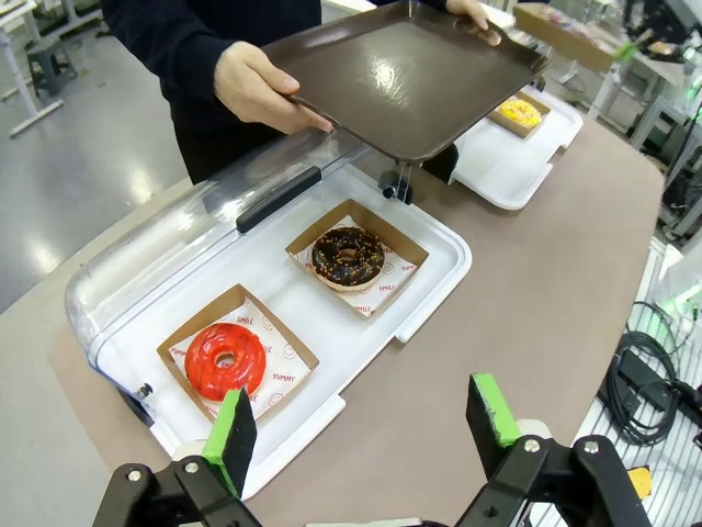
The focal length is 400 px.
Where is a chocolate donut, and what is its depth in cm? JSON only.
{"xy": [347, 255], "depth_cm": 50.4}
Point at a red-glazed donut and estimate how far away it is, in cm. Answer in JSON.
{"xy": [223, 339], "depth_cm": 42.1}
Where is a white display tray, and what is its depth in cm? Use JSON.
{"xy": [502, 167], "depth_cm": 66.6}
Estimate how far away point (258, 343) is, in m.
0.429
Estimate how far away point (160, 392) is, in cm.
40.8
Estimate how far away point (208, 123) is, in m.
0.613
